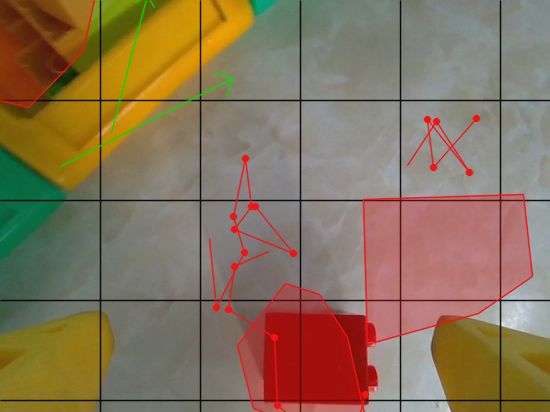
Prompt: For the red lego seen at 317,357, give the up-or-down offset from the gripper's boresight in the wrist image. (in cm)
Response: 3.2 cm down relative to the gripper axis.

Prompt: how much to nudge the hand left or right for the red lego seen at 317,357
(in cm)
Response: Something like 1.7 cm to the right.

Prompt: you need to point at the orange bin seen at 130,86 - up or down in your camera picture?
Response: Shift up.

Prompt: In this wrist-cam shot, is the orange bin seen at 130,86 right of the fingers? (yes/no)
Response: no

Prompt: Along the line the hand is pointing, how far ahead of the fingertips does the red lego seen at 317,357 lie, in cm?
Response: About 1.9 cm along the axis.

